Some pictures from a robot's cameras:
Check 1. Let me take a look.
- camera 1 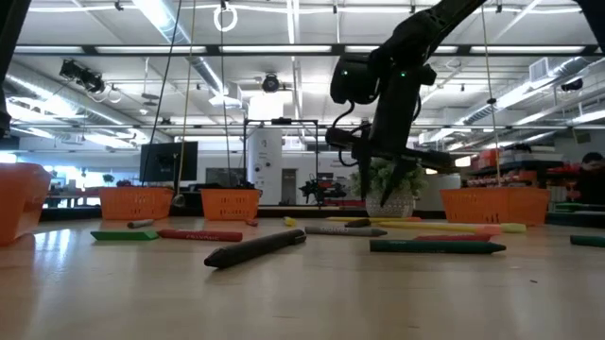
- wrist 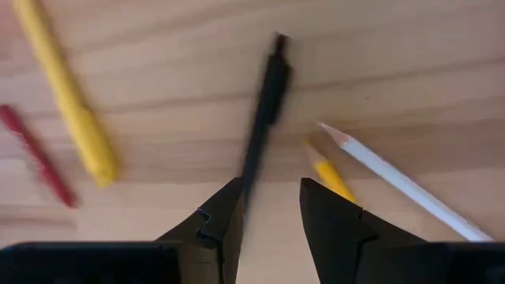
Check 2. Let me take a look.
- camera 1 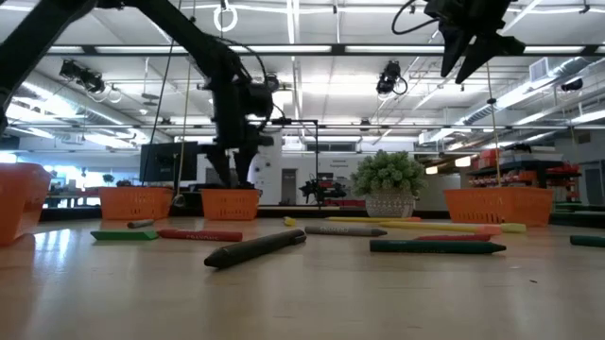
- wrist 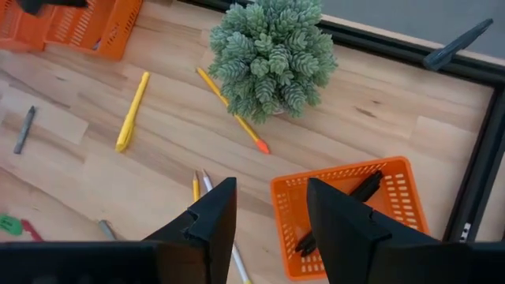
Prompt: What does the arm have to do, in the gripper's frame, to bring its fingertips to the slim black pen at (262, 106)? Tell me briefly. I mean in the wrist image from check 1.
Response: The move is 0.2 in to the left, 1.1 in up and 1.1 in forward.

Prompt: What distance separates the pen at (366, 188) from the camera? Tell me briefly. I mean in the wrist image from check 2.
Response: Somewhere near 12.6 in.

